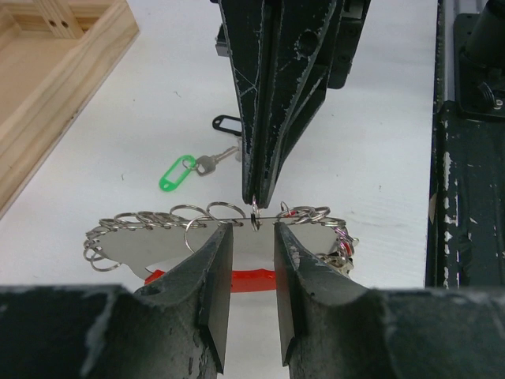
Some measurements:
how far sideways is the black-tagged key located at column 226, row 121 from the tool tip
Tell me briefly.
3.1 centimetres left.
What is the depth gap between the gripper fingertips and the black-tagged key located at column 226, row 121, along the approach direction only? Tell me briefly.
20.8 centimetres ahead.
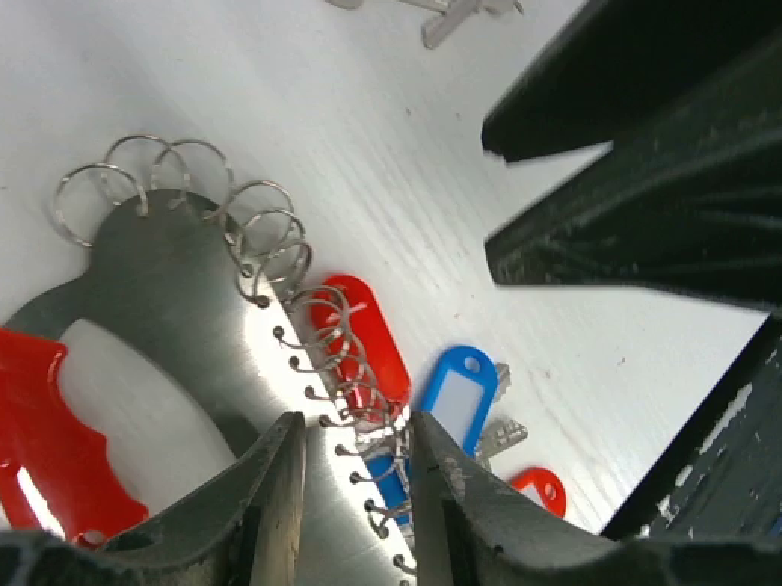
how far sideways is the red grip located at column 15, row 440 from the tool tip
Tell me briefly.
8.4 centimetres left.
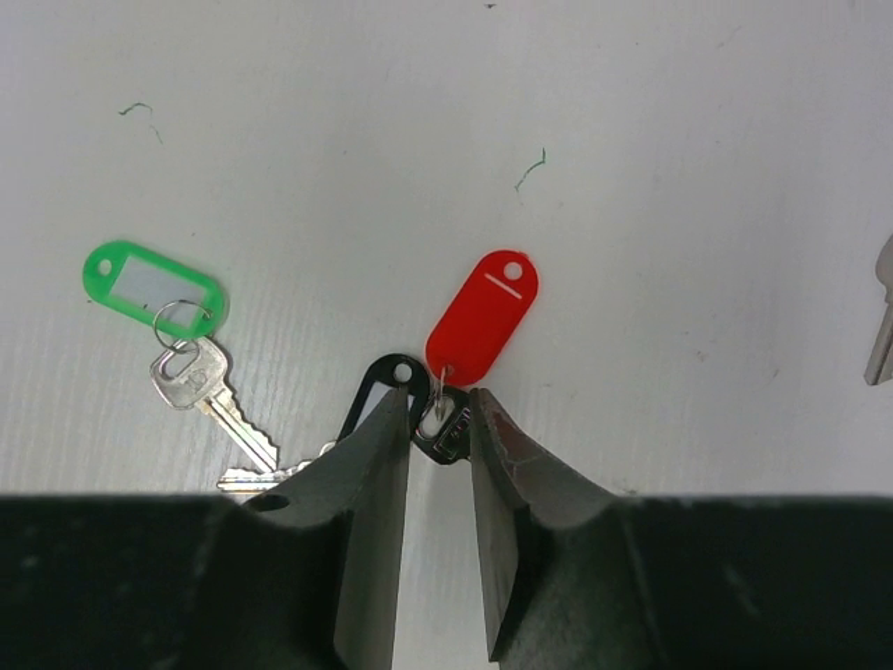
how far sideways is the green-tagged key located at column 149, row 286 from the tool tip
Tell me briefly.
9.6 centimetres left.
